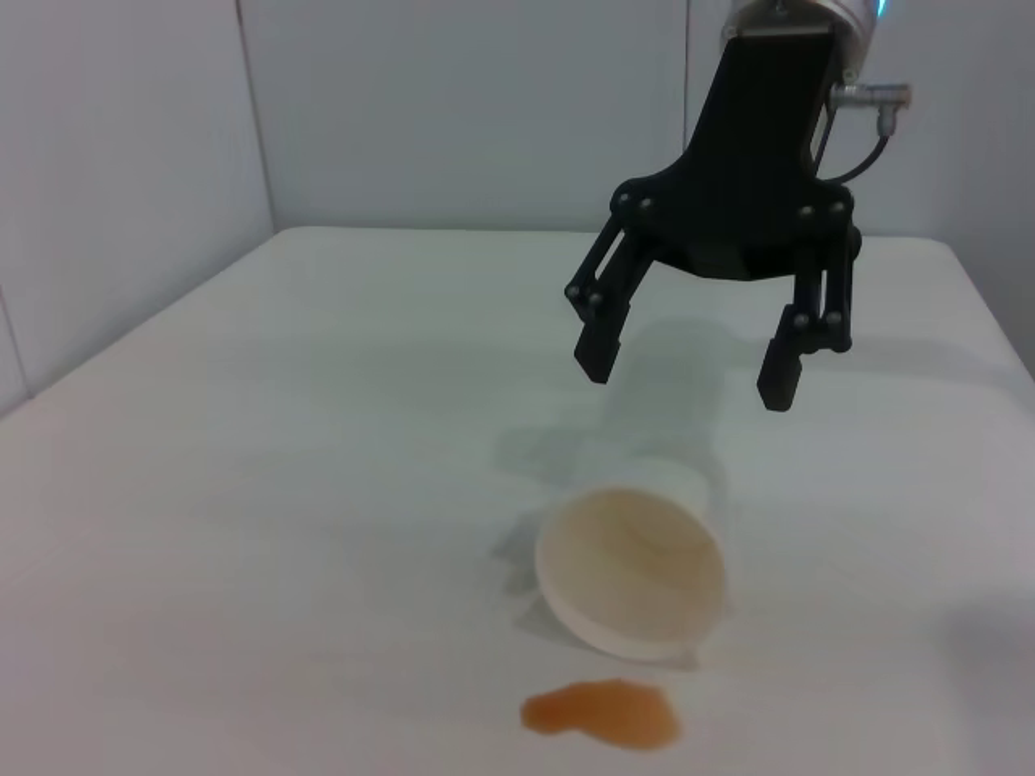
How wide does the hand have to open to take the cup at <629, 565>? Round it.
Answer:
~0.08 m
